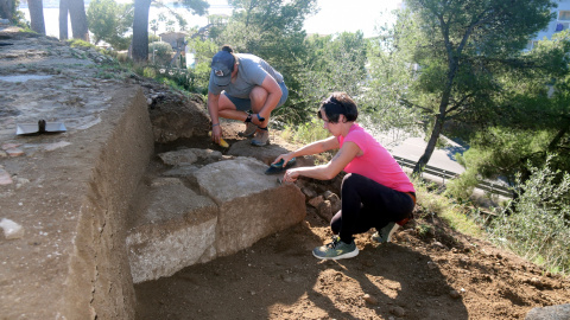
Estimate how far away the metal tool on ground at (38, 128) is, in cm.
213.5
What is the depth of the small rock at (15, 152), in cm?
190.3
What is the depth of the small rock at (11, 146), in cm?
197.9
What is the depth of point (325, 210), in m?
3.365
